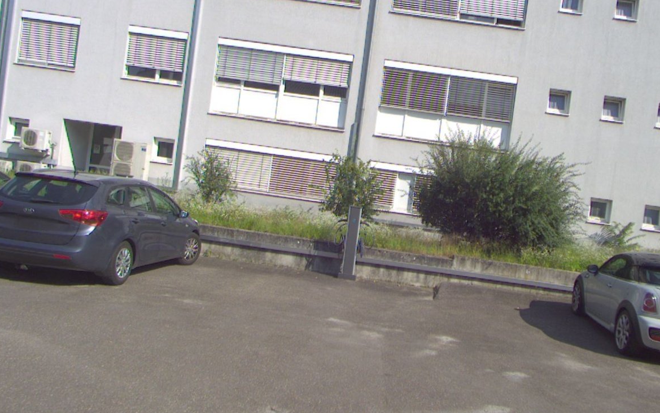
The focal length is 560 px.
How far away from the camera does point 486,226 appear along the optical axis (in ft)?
42.2

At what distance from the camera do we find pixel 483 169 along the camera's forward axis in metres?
13.0

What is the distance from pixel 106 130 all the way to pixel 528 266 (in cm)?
1616

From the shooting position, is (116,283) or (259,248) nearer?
(116,283)

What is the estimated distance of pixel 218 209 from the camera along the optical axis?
12776mm

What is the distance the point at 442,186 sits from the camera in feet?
43.1

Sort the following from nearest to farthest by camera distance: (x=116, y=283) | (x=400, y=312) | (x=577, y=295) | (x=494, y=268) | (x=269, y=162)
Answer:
(x=116, y=283)
(x=400, y=312)
(x=577, y=295)
(x=494, y=268)
(x=269, y=162)

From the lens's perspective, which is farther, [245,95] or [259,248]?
[245,95]

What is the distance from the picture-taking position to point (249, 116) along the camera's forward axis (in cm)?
1783

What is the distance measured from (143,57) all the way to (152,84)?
87cm

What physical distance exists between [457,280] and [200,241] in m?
5.33

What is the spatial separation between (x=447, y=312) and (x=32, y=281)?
20.1ft

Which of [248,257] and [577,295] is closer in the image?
[577,295]

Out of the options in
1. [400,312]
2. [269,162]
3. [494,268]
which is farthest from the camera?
[269,162]

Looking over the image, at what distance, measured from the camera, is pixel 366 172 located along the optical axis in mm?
15430

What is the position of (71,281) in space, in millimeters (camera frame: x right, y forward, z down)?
(-3545, 7949, 998)

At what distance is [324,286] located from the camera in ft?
33.8

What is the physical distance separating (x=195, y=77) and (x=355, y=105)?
5.10 metres

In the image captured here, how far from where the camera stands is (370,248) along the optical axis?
11873mm

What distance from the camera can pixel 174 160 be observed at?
1795cm

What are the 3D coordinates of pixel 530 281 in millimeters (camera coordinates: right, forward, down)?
(4255, 11514, 1531)

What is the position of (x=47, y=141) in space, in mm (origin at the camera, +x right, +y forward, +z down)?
(-8644, 17863, -1920)

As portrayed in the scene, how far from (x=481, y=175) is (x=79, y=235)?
832cm
